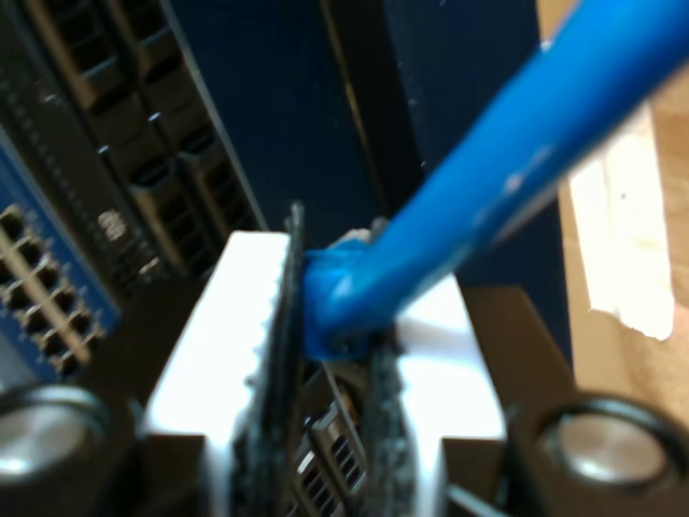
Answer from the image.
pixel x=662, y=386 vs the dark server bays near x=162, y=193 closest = dark server bays near x=162, y=193
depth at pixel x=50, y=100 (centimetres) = 26.3
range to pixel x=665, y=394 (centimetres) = 37.3
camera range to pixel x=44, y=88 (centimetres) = 26.1
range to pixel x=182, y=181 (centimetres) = 30.7
